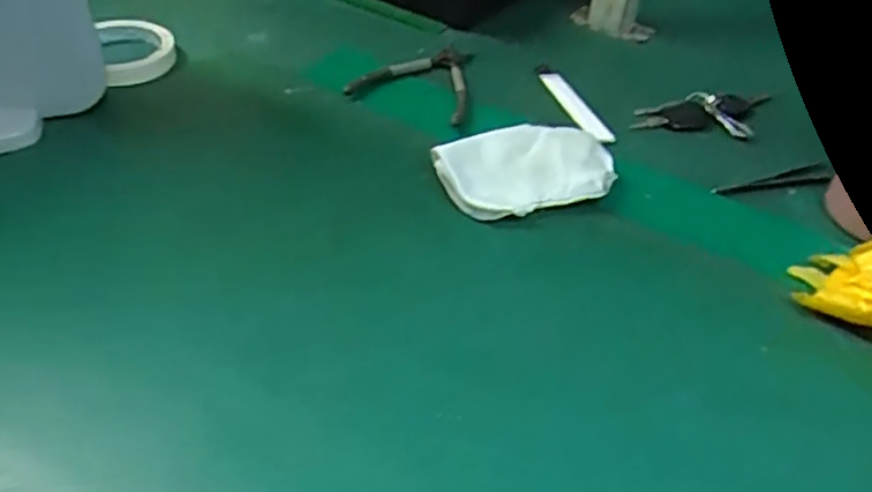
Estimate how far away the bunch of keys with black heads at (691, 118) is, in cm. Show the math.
Edges: (631, 125), (755, 133)
Actual size parallel to the image plane ~ 11.3 cm
Size in the image = sqrt((755 - 631)**2 + (133 - 125)**2) = 124 px
Focal length ~ 700 px
Depth = focal length * actual size / size in the image = 700 * 11.3 / 124 = 63.8 cm
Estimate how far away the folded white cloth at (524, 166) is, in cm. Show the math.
Edges: (444, 189), (608, 151)
Actual size parallel to the image plane ~ 12.9 cm
Size in the image = sqrt((608 - 444)**2 + (189 - 151)**2) = 168 px
Depth = focal length * actual size / size in the image = 700 * 12.9 / 168 = 53.8 cm
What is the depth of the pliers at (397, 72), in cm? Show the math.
Edges: (344, 86), (465, 119)
Actual size parallel to the image plane ~ 11.5 cm
Size in the image = sqrt((465 - 344)**2 + (119 - 86)**2) = 125 px
Depth = focal length * actual size / size in the image = 700 * 11.5 / 125 = 64.4 cm
